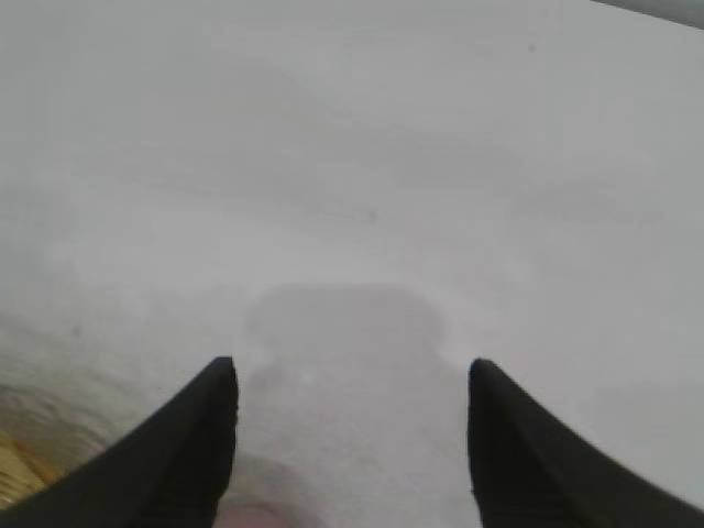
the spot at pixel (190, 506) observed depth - 9 cm
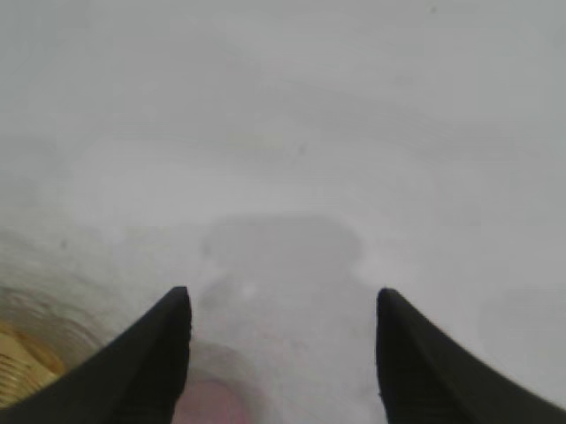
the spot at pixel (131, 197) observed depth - 25 cm
